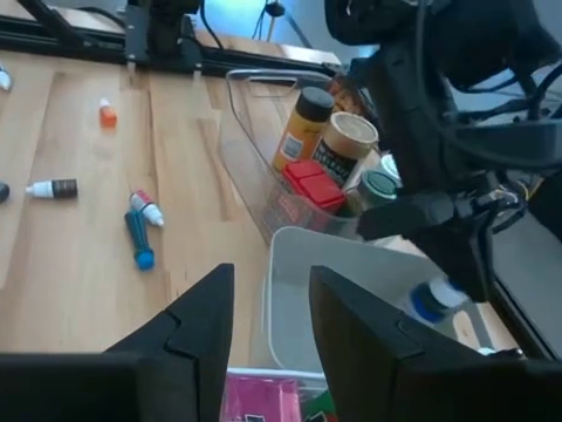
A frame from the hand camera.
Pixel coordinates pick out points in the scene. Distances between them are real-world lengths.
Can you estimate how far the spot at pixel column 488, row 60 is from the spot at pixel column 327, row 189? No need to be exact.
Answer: I'd say 18 cm.
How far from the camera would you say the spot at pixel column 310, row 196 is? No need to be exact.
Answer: It's 38 cm away.
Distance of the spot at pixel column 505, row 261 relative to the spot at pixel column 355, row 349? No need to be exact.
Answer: Estimated: 218 cm.
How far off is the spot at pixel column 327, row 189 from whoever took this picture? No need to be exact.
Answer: I'd say 40 cm.
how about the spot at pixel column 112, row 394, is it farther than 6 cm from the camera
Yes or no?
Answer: No
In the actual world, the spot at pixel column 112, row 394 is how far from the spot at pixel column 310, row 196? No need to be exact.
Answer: About 35 cm apart.
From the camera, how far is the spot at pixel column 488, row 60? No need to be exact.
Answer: Roughly 26 cm.
